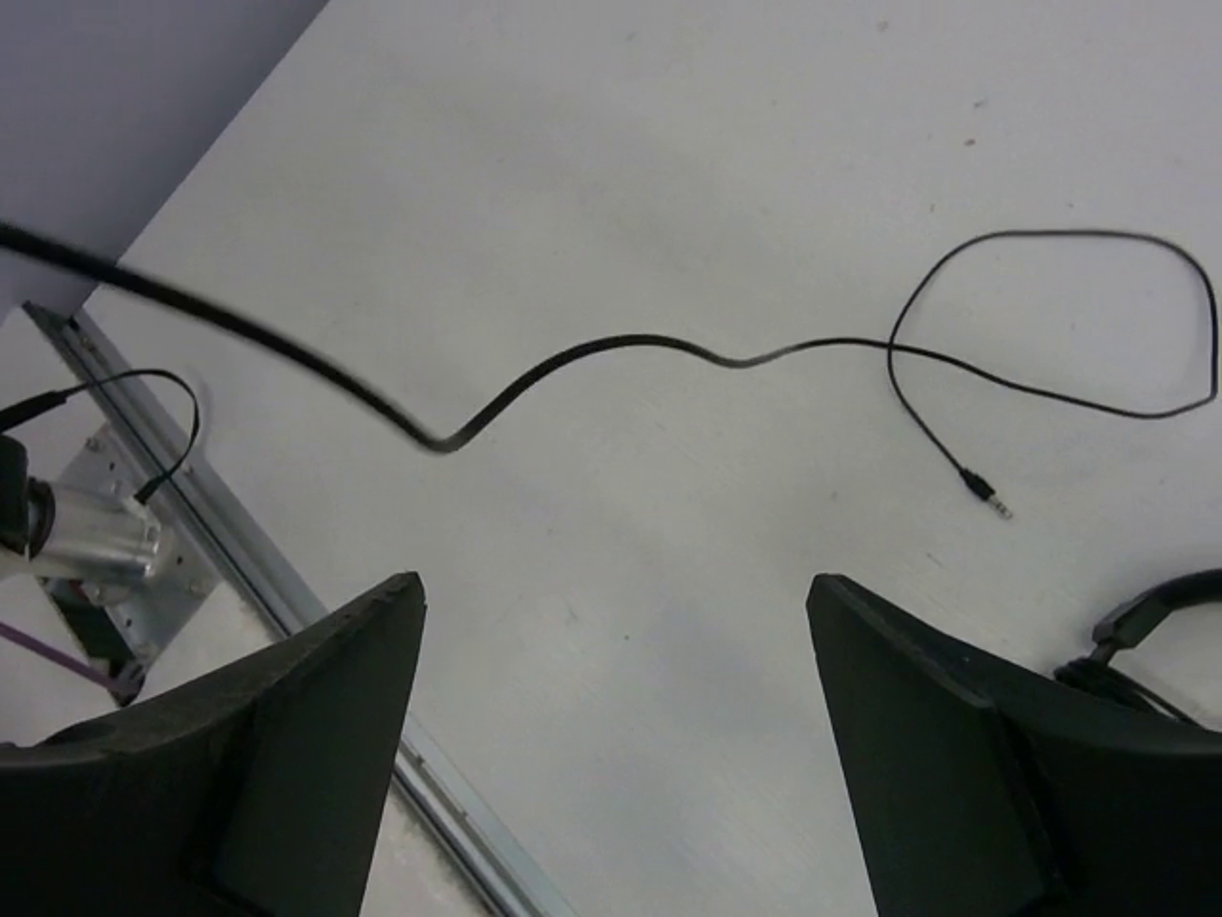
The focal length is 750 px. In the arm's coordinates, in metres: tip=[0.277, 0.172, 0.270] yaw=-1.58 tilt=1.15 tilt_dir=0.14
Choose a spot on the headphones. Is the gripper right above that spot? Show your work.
Headphones: pixel (1121, 631)
Spot straight below the gripper: (782, 646)
Error right in the picture ≈ 0.153 m
Error up in the picture ≈ -0.001 m
Picture right, in the arm's axes = (cos(yaw), sin(yaw)) = (cos(-1.58), sin(-1.58)) = (-0.009, -1.000)
Picture up, in the arm's axes = (-sin(yaw), cos(yaw)) = (1.000, -0.009)
Move = error right × picture right + error up × picture up = 0.153 × (-0.009, -1.000) + (-0.001) × (1.000, -0.009) = (-0.002, -0.153) m
Goal = tip + move = (0.277, 0.172) + (-0.002, -0.153) = (0.275, 0.019) m
Length of the move = √((-0.002)² + (-0.153)²) = 0.153 m
Lined up (within 0.02 m)? 0.153 ≥ 0.02, so no
